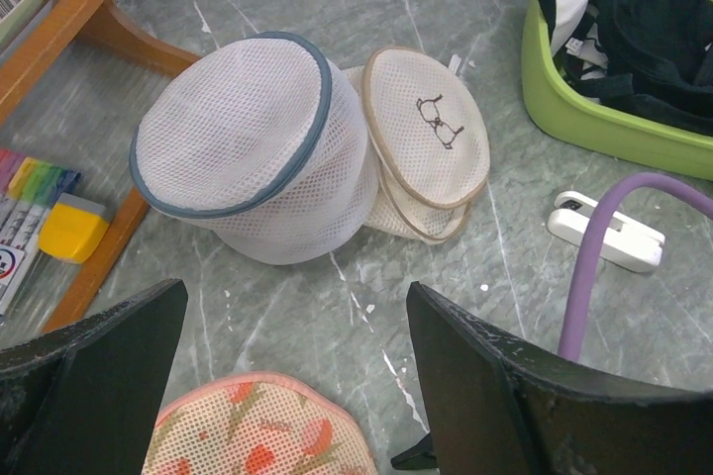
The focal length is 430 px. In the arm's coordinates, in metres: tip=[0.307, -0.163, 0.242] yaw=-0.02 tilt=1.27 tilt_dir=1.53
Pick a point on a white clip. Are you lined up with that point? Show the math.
White clip: at (633, 242)
Spot straight below the gripper: (285, 362)
Offset right in the image ≈ 0.322 m
Offset up in the image ≈ 0.111 m
Image right, in the arm's axes = (cos(yaw), sin(yaw)) = (cos(-0.02), sin(-0.02)) = (1.000, -0.020)
Image up, in the arm's axes = (-sin(yaw), cos(yaw)) = (0.020, 1.000)
Move = offset right * image right + offset up * image up = 0.322 * (1.000, -0.020) + 0.111 * (0.020, 1.000) = (0.324, 0.105) m
New position = tip + move = (0.307, -0.163) + (0.324, 0.105) = (0.631, -0.058) m
Distance to move = sqrt(0.324^2 + 0.105^2) = 0.341 m
Lined up (within 0.02 m)? 0.341 >= 0.02, so no
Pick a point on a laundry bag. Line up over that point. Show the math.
Laundry bag: at (251, 165)
Spot straight below the gripper: (285, 362)
Offset right in the image ≈ -0.030 m
Offset up in the image ≈ 0.114 m
Image right, in the arm's axes = (cos(yaw), sin(yaw)) = (cos(-0.02), sin(-0.02)) = (1.000, -0.020)
Image up, in the arm's axes = (-sin(yaw), cos(yaw)) = (0.020, 1.000)
Move = offset right * image right + offset up * image up = -0.030 * (1.000, -0.020) + 0.114 * (0.020, 1.000) = (-0.028, 0.115) m
New position = tip + move = (0.307, -0.163) + (-0.028, 0.115) = (0.279, -0.048) m
Distance to move = sqrt((-0.028)^2 + 0.115^2) = 0.118 m
Lined up already (within 0.02 m)? 0.118 >= 0.02, so no
